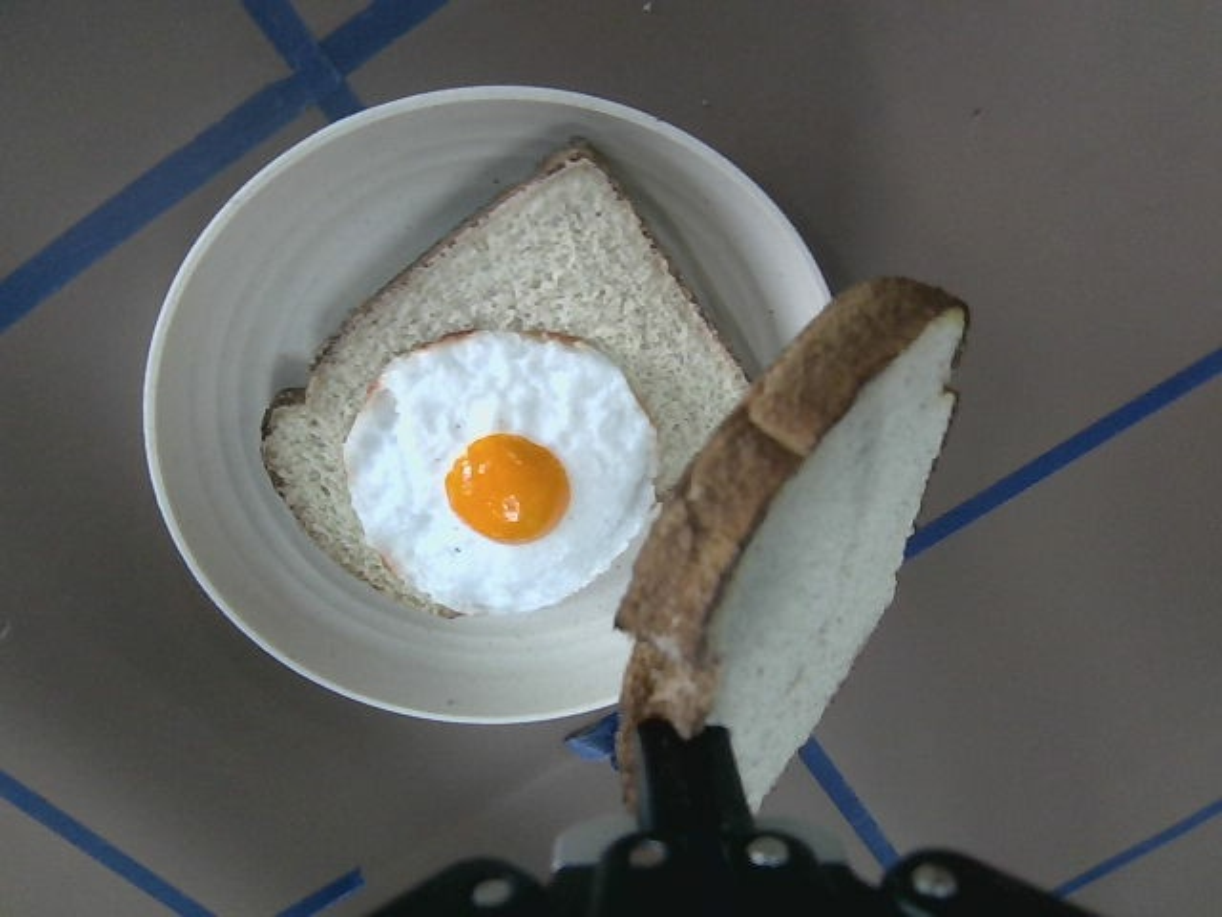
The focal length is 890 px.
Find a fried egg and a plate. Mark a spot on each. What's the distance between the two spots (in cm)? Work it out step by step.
Fried egg: at (503, 447), depth ≈ 24.7 cm
Plate: at (371, 190), depth ≈ 22.8 cm
Difference in the image plane ≈ 7.3 cm
Depth difference = 24.7 − 22.8 = 1.9 cm
Total distance = √(difference in the image plane² + depth difference²) = √(7.3² + 1.9²) = 7.5 cm
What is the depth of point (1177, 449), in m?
0.327
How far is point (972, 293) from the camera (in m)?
0.284
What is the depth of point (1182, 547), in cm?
34.9
